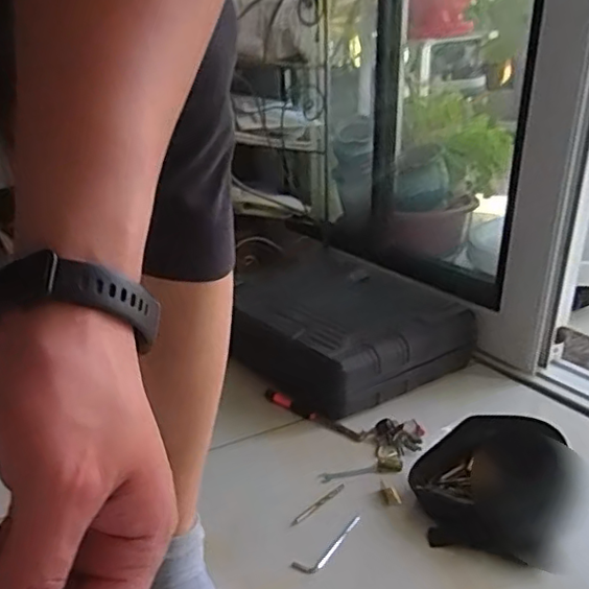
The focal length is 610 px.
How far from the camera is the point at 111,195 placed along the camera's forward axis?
225mm

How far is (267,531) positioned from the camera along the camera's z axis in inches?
26.62

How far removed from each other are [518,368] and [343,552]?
475 mm

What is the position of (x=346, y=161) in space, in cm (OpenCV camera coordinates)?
(9.7, -26.9, 141.2)

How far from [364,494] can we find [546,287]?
0.420 metres

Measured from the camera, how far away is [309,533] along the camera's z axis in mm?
687

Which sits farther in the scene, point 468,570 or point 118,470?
point 468,570

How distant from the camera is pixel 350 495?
0.751m

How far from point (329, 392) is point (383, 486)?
174 mm

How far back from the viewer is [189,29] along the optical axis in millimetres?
262

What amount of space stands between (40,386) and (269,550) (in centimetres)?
53.4

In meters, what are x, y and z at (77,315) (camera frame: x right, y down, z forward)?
(-0.076, 0.008, 0.206)

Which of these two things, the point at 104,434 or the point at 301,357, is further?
the point at 301,357

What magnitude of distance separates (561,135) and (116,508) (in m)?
0.833

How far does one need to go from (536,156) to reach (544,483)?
0.450 meters

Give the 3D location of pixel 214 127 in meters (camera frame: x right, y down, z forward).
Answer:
(-0.048, -0.092, 0.368)

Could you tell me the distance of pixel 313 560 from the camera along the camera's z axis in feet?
2.123

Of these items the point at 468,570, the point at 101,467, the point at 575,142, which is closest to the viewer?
the point at 101,467

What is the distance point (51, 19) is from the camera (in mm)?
266

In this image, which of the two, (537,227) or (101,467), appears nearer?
(101,467)

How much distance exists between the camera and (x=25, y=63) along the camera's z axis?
0.868 feet

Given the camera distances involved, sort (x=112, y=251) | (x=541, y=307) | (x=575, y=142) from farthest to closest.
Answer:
1. (x=541, y=307)
2. (x=575, y=142)
3. (x=112, y=251)

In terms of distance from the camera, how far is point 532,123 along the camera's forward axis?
93.7 centimetres
